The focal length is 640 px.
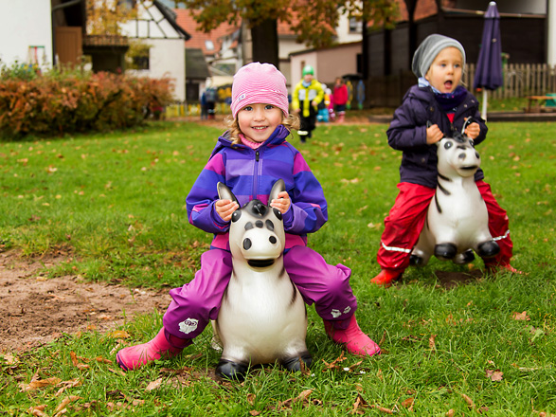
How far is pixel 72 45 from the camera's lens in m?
25.6

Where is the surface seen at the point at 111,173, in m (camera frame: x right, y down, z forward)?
(-2.46, -0.51, 9.45)

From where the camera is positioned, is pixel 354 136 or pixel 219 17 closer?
pixel 354 136

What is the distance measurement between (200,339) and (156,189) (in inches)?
197

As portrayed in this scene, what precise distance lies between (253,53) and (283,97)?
18333 mm

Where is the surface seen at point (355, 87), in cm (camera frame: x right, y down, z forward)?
(365, -567, 2987)

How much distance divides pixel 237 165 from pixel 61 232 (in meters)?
3.38

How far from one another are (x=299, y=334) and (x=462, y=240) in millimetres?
1691

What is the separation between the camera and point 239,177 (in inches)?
119

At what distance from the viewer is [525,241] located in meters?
5.45

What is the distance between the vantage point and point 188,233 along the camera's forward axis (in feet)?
19.4

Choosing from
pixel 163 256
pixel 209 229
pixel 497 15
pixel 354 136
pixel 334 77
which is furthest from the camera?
pixel 334 77

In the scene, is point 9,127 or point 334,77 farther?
point 334,77

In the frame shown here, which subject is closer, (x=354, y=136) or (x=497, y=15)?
(x=497, y=15)

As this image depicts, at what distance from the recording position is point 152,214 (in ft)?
21.7

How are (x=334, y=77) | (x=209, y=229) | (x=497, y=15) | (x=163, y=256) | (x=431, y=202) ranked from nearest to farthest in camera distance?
(x=209, y=229)
(x=431, y=202)
(x=163, y=256)
(x=497, y=15)
(x=334, y=77)

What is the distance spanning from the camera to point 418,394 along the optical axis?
2774 millimetres

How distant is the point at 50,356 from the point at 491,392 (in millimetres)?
2142

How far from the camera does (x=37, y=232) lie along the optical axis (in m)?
5.88

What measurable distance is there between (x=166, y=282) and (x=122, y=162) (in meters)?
6.44

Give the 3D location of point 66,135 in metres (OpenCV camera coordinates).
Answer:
(-5.14, -1.76, 15.61)

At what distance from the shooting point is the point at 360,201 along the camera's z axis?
24.0 feet

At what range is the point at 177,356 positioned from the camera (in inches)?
126
